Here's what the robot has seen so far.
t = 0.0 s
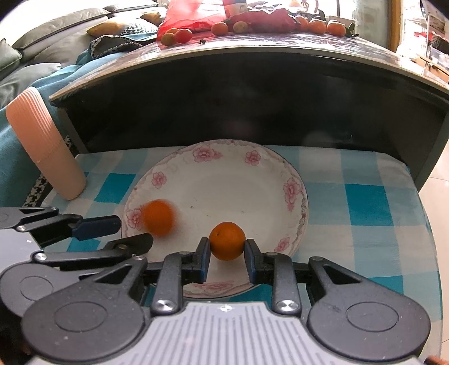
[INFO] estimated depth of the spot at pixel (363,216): 7.3in
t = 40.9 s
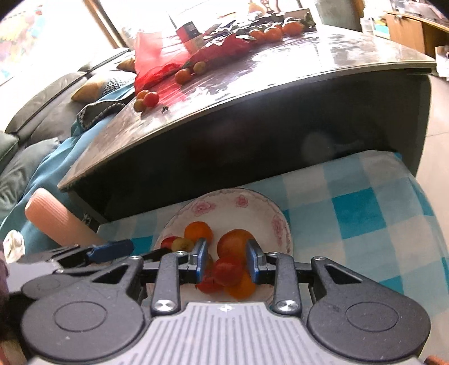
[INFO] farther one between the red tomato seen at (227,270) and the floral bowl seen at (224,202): the floral bowl
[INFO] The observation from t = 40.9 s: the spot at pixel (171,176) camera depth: 11.4in
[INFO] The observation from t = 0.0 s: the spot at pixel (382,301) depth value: 1.9in
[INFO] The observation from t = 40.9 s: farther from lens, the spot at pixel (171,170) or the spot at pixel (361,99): the spot at pixel (171,170)
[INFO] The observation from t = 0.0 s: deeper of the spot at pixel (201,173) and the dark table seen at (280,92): the spot at pixel (201,173)
